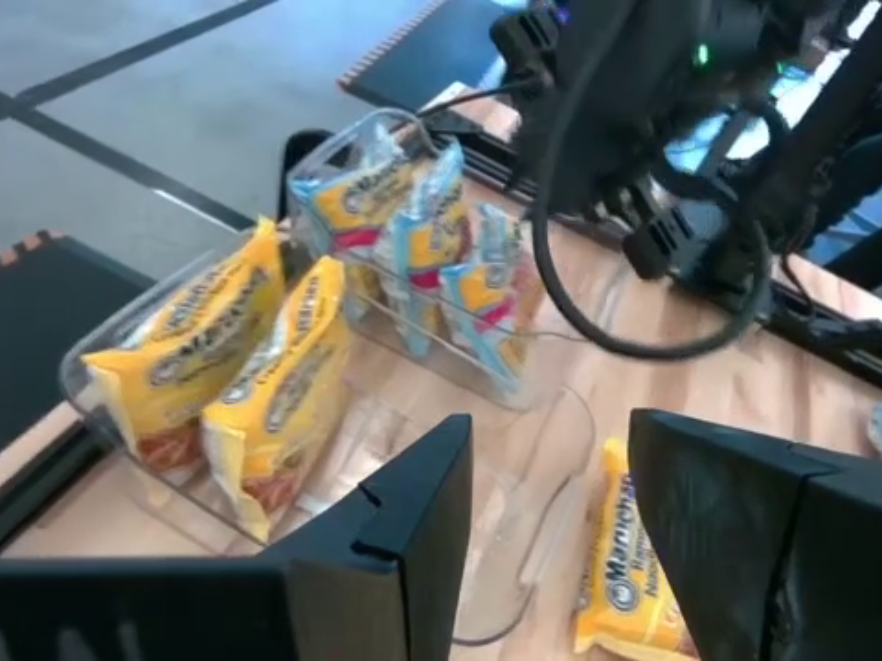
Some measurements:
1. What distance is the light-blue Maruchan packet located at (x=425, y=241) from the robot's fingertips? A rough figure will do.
approx. 35 cm
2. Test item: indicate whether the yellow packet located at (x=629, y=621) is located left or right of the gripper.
right
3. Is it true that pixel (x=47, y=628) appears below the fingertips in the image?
yes
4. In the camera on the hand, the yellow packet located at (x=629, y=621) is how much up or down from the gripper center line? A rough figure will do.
down by 24 cm
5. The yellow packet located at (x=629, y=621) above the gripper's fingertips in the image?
no
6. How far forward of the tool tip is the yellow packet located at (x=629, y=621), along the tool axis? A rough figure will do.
approx. 19 cm
